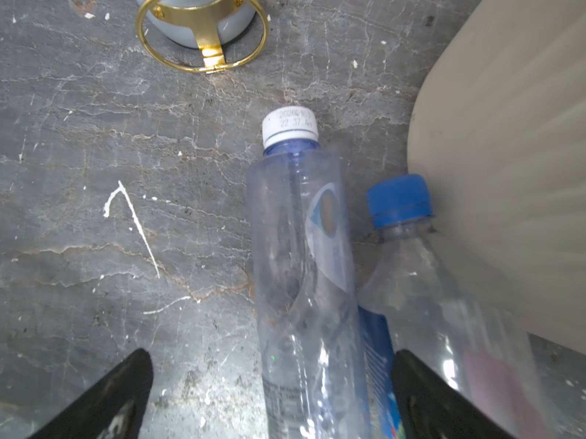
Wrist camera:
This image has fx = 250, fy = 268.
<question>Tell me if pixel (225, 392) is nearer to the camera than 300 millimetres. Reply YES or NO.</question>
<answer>YES.</answer>
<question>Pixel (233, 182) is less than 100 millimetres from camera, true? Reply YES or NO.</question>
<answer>NO.</answer>
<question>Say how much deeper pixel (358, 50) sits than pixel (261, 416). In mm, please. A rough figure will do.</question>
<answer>30 millimetres.</answer>
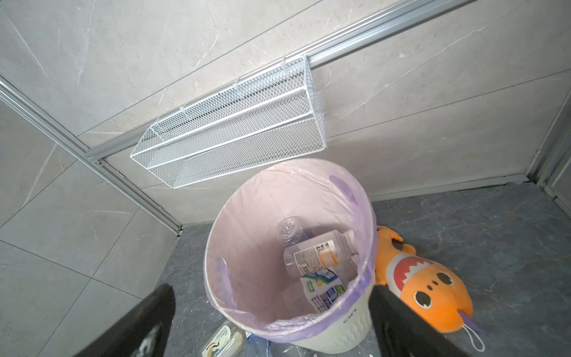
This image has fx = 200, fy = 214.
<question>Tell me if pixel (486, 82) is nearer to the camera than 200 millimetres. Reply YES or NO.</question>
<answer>NO.</answer>
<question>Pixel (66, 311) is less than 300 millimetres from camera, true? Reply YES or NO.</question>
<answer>NO.</answer>
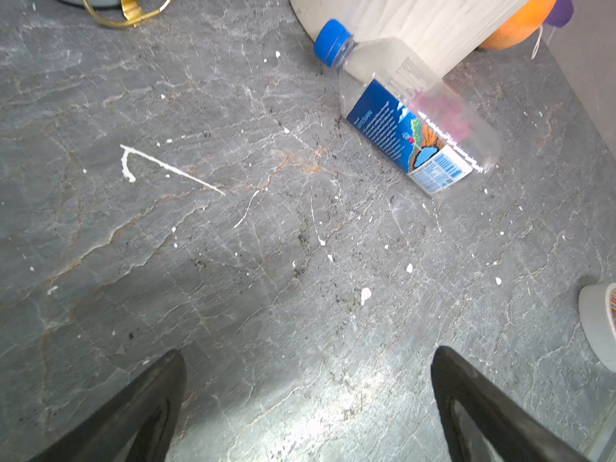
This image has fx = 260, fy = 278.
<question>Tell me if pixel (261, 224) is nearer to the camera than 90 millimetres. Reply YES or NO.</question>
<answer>NO.</answer>
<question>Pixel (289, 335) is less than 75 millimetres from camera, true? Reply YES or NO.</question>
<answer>NO.</answer>
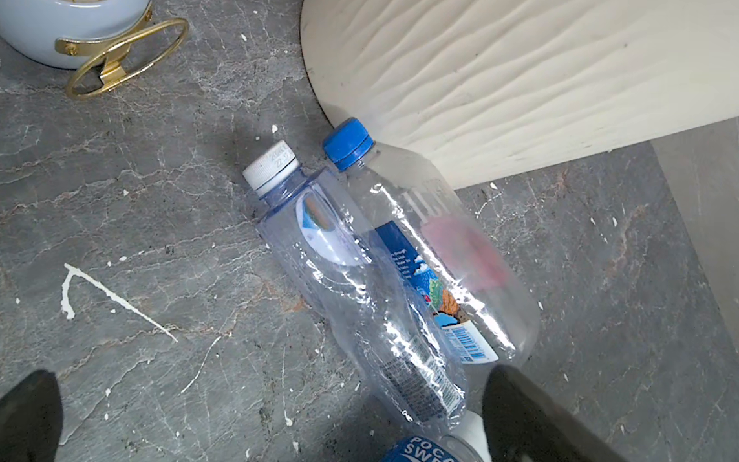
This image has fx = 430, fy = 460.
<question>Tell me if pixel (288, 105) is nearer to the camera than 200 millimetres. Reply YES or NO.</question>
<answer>NO.</answer>
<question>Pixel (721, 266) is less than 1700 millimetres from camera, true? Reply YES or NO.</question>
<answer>YES.</answer>
